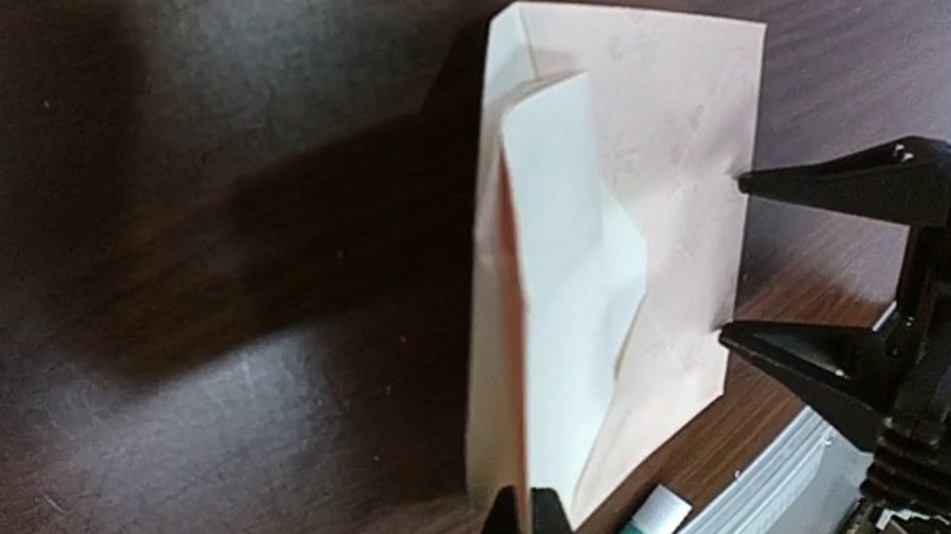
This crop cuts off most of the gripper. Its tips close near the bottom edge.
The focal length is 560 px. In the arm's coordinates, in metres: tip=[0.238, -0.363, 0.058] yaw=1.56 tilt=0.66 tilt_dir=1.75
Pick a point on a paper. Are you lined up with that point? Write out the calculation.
Paper: pixel (649, 158)
Spot straight below the gripper: (397, 380)
Gap right in the image ≈ 0.086 m
Gap up in the image ≈ 0.046 m
Image right, in the arm's axes = (cos(yaw), sin(yaw)) = (cos(1.56), sin(1.56)) = (0.011, 1.000)
Image up, in the arm's axes = (-sin(yaw), cos(yaw)) = (-1.000, 0.011)
Move = gap right × image right + gap up × image up = 0.086 × (0.011, 1.000) + 0.046 × (-1.000, 0.011) = (-0.045, 0.087) m
Target = tip + move = (0.238, -0.363) + (-0.045, 0.087) = (0.193, -0.276) m
Length of the move = √((-0.045)² + 0.087²) = 0.098 m
Lined up (within 0.02 m)? 0.098 ≥ 0.02, so no
